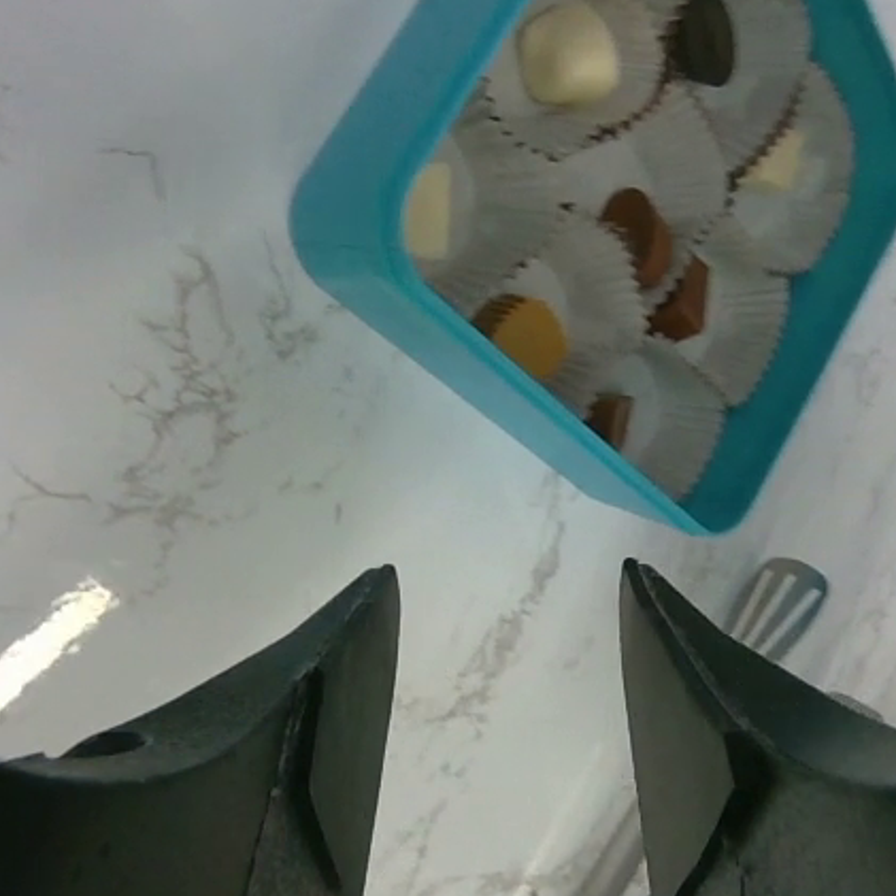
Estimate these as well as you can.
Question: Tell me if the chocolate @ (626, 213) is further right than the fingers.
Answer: Yes

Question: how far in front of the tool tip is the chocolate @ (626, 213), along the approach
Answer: That'd be 168 millimeters.

